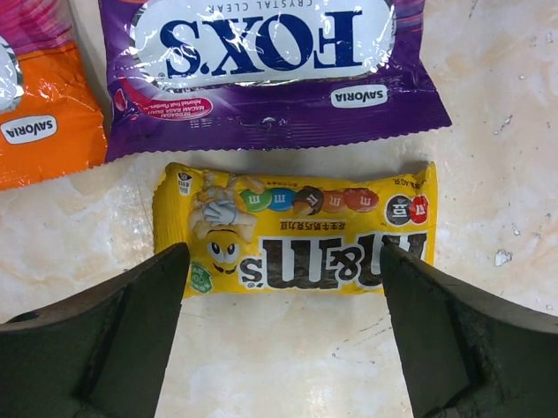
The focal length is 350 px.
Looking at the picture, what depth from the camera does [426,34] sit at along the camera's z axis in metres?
0.148

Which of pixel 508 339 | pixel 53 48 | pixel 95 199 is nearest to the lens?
pixel 508 339

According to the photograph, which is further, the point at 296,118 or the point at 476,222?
the point at 476,222

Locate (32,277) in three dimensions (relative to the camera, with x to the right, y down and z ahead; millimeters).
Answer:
(-119, 33, 166)

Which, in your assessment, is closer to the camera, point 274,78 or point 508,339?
point 508,339

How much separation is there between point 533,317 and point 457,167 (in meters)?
0.101

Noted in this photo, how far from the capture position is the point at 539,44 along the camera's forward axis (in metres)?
0.149

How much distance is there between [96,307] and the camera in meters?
0.082

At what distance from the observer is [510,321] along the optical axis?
67mm

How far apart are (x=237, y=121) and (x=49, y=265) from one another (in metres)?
0.116

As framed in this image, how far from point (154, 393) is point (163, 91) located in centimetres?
11.1

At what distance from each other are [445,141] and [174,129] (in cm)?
11.9

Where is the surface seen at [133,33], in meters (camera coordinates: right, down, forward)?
(-0.054, -0.066, 0.128)

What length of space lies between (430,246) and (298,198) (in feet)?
0.206

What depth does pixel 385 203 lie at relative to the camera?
0.144m

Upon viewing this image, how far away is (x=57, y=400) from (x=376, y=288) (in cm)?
12.5

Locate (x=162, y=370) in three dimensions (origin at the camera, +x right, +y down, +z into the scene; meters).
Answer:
(-0.041, 0.057, 0.120)

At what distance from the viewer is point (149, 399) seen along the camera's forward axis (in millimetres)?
109

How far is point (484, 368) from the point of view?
0.071 m

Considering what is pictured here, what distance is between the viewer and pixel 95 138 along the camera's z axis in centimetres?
13.9

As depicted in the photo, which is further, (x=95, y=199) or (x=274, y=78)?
(x=95, y=199)

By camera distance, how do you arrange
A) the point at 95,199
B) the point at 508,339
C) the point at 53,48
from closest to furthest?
the point at 508,339, the point at 53,48, the point at 95,199

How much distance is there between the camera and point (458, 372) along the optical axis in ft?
0.269
